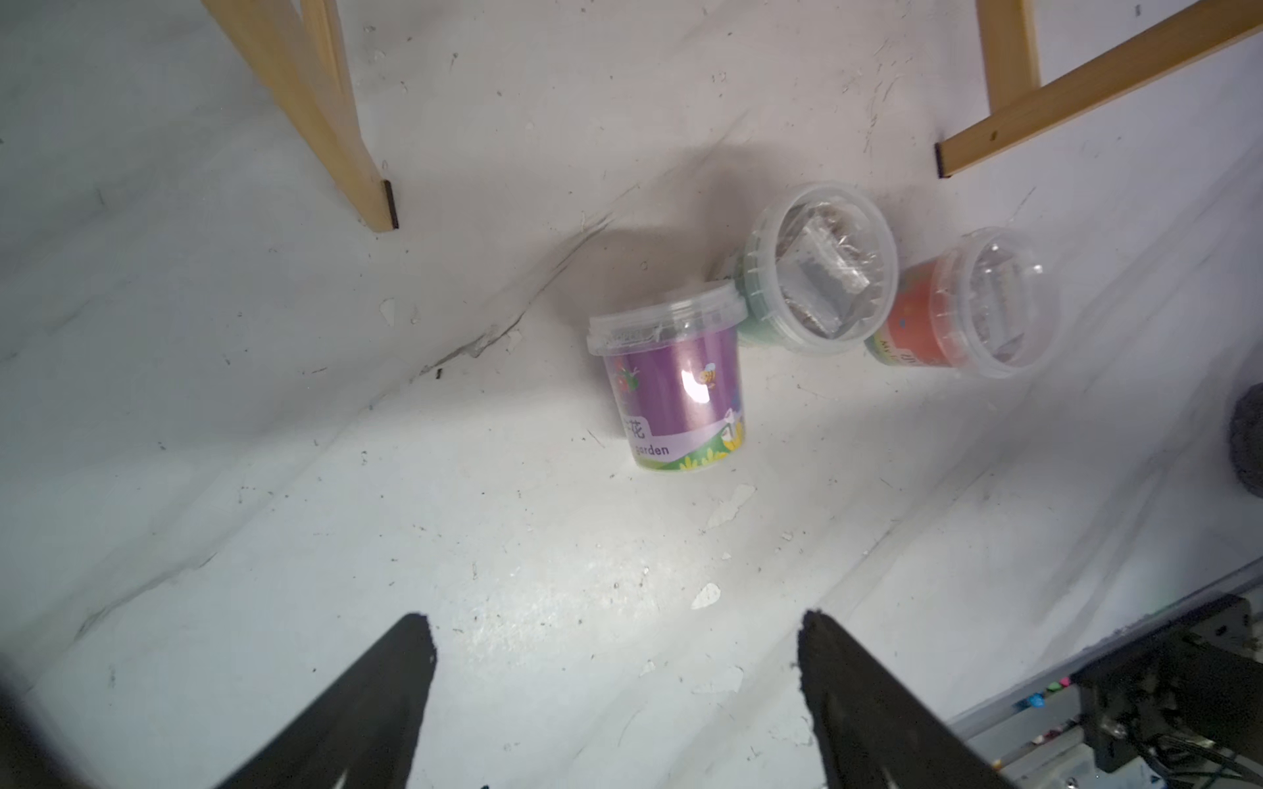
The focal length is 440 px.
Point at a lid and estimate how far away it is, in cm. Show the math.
Position in the image: (704, 308)
Endpoints: (587, 341), (741, 297)
Size in pixels = √((741 − 587)² + (341 − 297)²) = 160 px
Actual size ≈ 6.5 cm
Distance from the camera = focal length × actual size / size in pixels = 440 × 6.5 / 160 = 17.9 cm
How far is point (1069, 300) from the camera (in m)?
0.326
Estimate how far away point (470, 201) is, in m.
0.210
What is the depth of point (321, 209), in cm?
19.3
